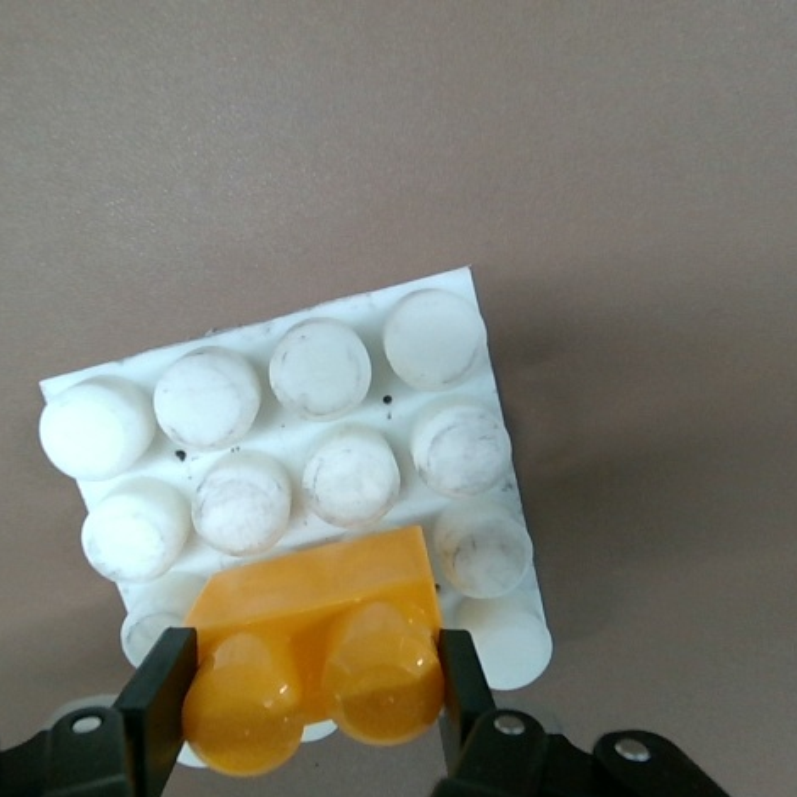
The width of the yellow block is 58 millimetres.
From the viewpoint of this photo, the yellow block is 158 millimetres away.
